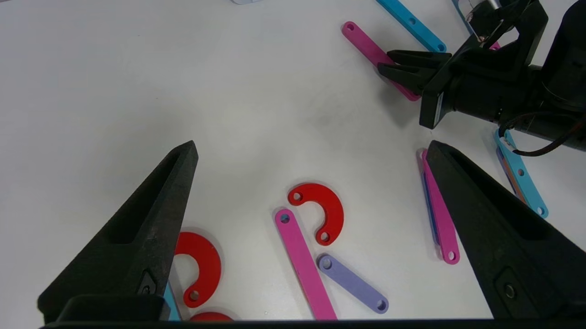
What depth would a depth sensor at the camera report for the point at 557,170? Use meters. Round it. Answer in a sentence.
The camera is separated from the point at 557,170 by 0.38 metres.

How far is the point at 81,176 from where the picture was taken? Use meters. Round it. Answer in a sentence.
The distance from the camera to the point at 81,176 is 0.28 metres.

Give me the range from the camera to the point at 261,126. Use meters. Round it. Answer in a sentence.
The distance from the camera to the point at 261,126 is 0.32 metres.

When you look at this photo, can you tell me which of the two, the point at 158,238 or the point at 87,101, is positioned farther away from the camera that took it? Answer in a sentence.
In this photo, of the point at 158,238 and the point at 87,101, the more distant one is the point at 87,101.

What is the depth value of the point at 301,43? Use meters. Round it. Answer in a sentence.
The camera's distance to the point at 301,43 comes out to 0.35 metres.

